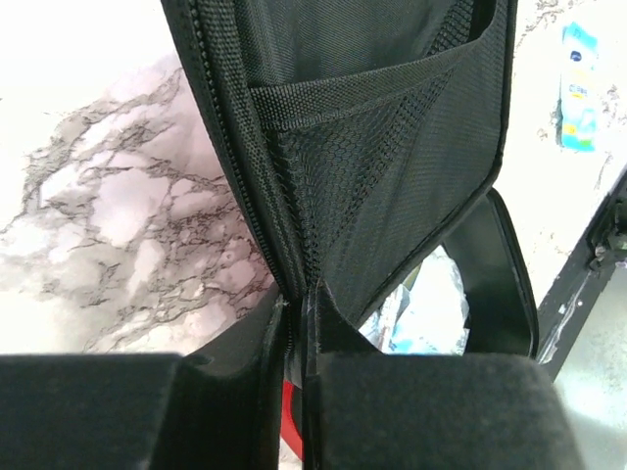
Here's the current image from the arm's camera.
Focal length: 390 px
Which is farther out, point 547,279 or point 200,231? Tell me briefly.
Looks like point 547,279.
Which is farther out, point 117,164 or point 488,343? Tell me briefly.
Looks like point 488,343.
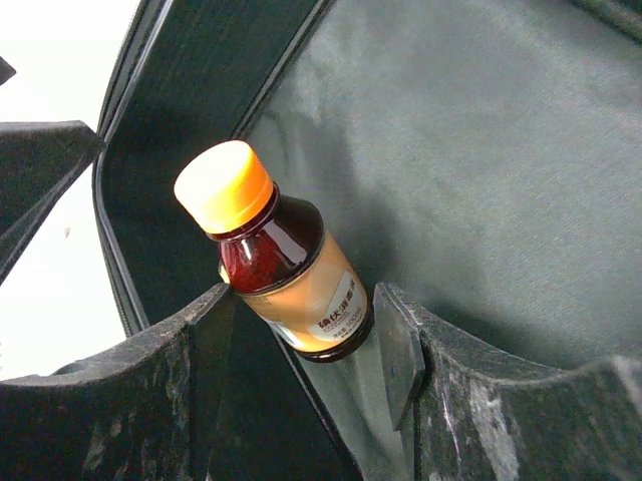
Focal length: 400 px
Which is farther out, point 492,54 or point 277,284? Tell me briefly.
Looks like point 492,54.
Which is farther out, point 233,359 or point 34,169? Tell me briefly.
Looks like point 233,359.
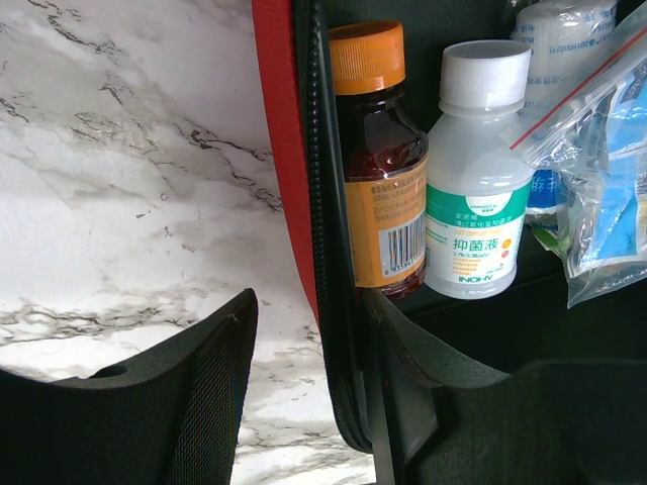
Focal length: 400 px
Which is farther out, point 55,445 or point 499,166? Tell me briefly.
Looks like point 499,166.
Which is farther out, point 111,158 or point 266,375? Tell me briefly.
Looks like point 266,375.
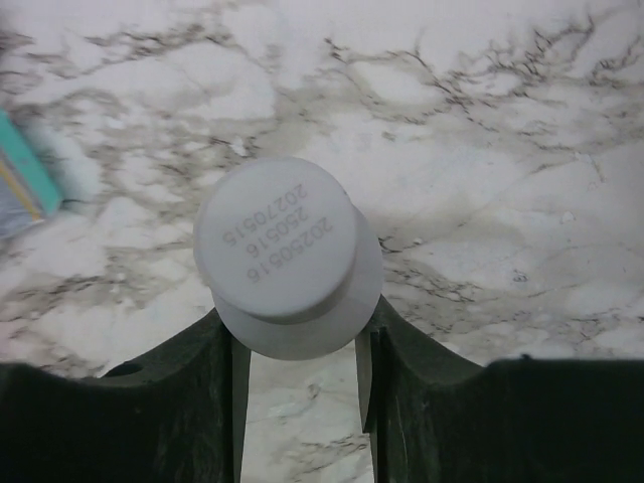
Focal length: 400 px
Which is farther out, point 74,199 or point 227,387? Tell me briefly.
Looks like point 74,199.
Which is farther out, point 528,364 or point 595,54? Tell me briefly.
Looks like point 595,54.
